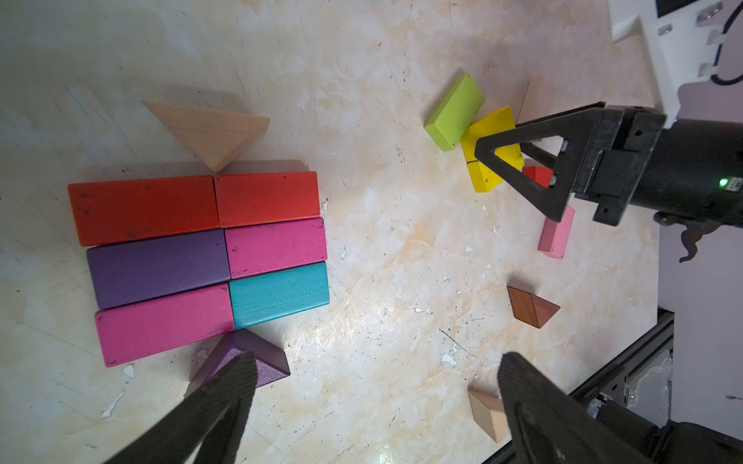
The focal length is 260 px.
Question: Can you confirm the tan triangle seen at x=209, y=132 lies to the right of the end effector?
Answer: no

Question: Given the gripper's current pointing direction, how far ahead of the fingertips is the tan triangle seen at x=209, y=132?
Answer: 75 mm ahead.

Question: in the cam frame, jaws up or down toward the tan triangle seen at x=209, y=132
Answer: It's up.

